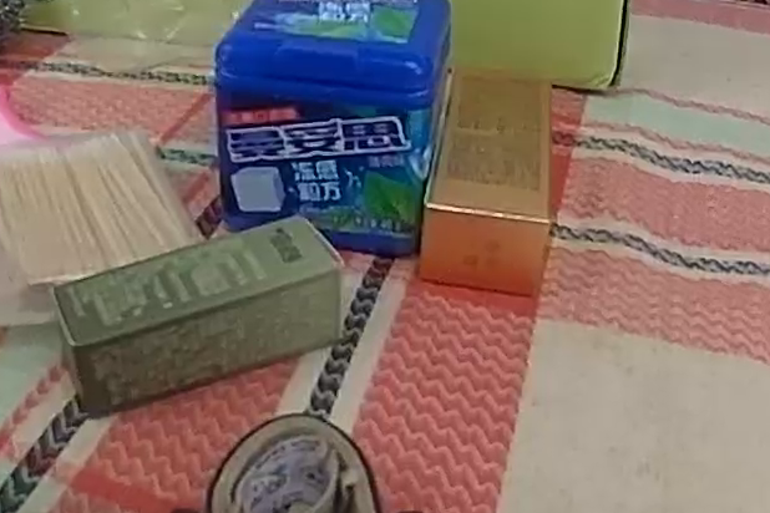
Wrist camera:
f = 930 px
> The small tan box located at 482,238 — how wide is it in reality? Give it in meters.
Approximately 0.03 m.
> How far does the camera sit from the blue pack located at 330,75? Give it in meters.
Approximately 0.21 m.
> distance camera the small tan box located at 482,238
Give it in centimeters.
Approximately 22 cm.
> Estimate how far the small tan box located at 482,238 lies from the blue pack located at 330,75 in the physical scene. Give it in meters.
Approximately 0.05 m.
